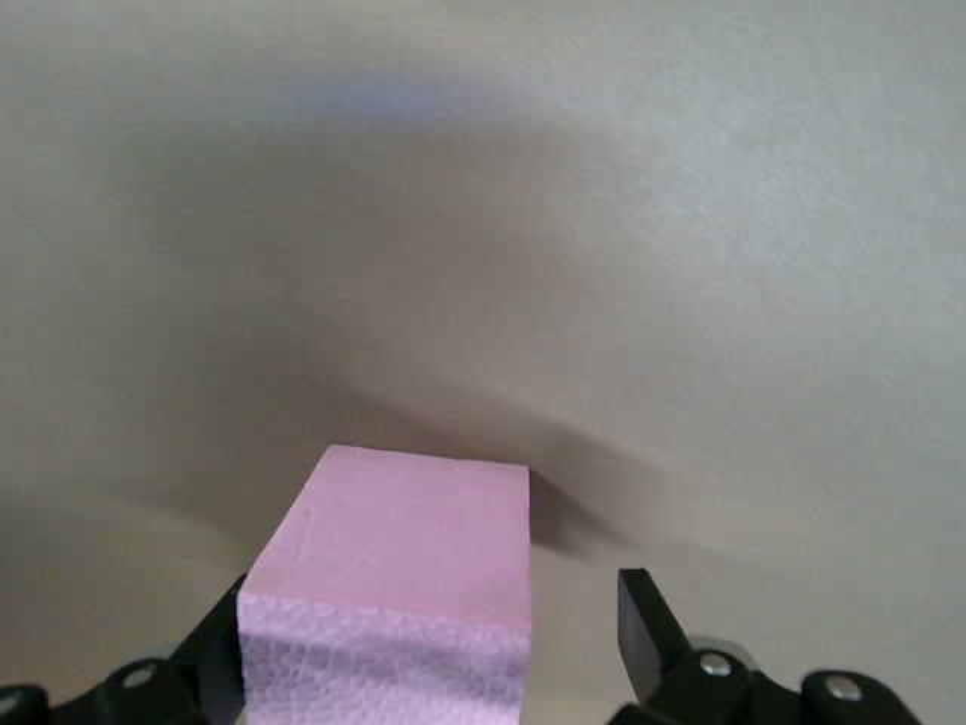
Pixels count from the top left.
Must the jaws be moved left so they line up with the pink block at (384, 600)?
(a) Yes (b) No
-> a
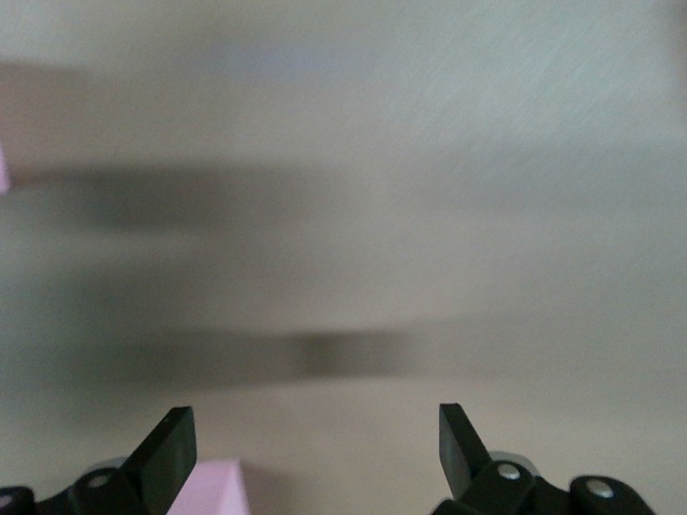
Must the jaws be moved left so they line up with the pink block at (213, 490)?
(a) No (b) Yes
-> b
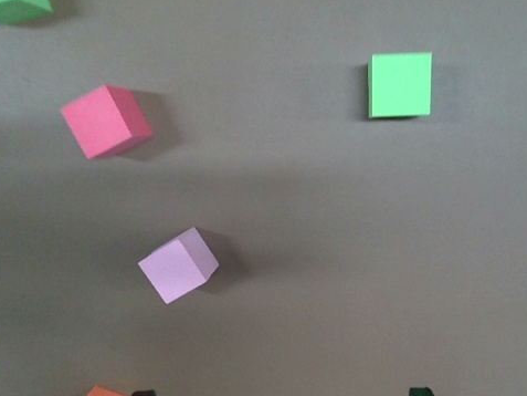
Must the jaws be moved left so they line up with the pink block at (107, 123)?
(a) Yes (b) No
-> a
